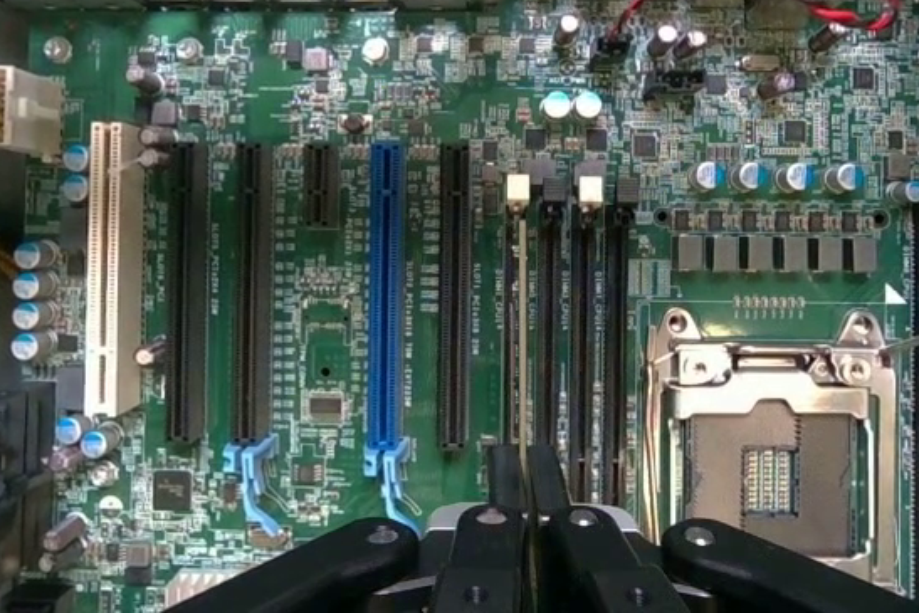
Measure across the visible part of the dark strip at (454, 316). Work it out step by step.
Actual size ≈ 9.1 cm
Edge pixels: (453, 449), (457, 145)
Apparent size = √((457 − 453)² + (449 − 145)²) = 304 px
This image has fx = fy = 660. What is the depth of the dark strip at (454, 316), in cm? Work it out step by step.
Depth = focal length × actual size ÷ apparent size = 660 × 9.1 ÷ 304 = 19.8 cm
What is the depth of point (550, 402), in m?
0.20
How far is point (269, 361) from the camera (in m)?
0.20
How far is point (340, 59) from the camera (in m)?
0.21
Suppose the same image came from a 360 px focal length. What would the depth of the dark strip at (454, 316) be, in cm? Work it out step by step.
Depth = focal length × actual size ÷ apparent size = 360 × 9.1 ÷ 304 = 10.8 cm
